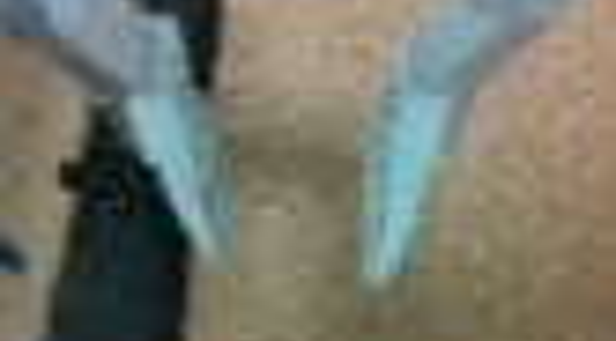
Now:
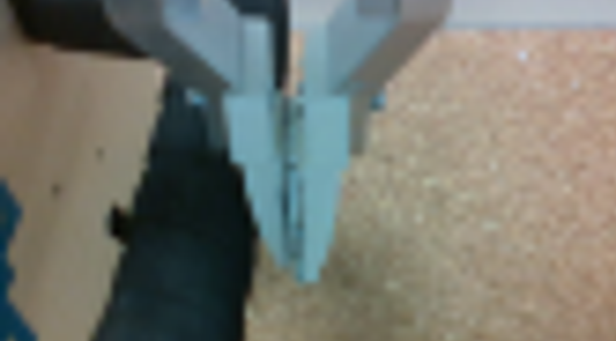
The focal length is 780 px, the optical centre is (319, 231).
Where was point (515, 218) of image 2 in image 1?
[299, 109]
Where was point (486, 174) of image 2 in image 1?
[278, 65]
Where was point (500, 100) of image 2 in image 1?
out of view
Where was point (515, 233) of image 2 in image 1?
[296, 124]
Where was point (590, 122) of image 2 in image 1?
[383, 6]
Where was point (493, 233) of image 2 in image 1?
[276, 124]
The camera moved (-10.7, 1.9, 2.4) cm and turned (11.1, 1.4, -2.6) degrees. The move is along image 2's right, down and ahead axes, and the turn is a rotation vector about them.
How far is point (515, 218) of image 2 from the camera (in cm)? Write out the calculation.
Same point in image 1: (299, 109)
Lens distortion: small
Corrected for the turn = (299, 109) rotated by (-11.1, -1.4, 2.6) degrees = (282, 260)
Disparity in x = 282 − 515 = -233 px
Pixels from centre = 282 − 319 = -37 px
Depth = (focal length × move right − pixels from centre × move ahead) ÷ disparity = (780 × (-10.7) − (-37) × 2.4) ÷ (-233) = (-8346 − (-88.8)) ÷ (-233) = -8257.2 ÷ (-233) = 35.4 cm
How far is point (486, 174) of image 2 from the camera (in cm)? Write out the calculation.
Same point in image 1: (278, 65)
Lens distortion: small
Corrected for the turn = (278, 65) rotated by (-11.1, -1.4, 2.6) degrees = (264, 216)
Disparity in x = 264 − 486 = -222 px
Pixels from centre = 264 − 319 = -55 px
Depth = (focal length × move right − pixels from centre × move ahead) ÷ disparity = (780 × (-10.7) − (-55) × 2.4) ÷ (-222) = (-8346 − (-132)) ÷ (-222) = -8214 ÷ (-222) = 37.0 cm
